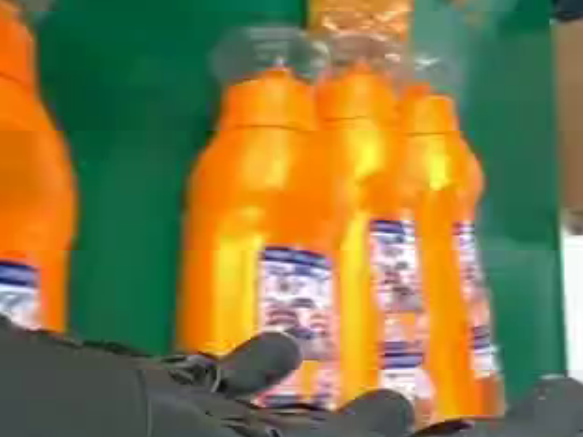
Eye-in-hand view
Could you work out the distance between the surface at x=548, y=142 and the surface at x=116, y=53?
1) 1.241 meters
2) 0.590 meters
2
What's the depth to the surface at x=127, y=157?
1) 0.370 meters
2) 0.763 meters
1
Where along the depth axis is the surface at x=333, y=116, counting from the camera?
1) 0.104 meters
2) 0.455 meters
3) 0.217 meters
2
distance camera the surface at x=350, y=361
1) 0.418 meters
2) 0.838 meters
1
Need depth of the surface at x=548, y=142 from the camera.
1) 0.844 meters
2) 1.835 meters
1
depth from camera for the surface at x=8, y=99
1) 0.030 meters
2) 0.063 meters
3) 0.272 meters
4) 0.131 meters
3
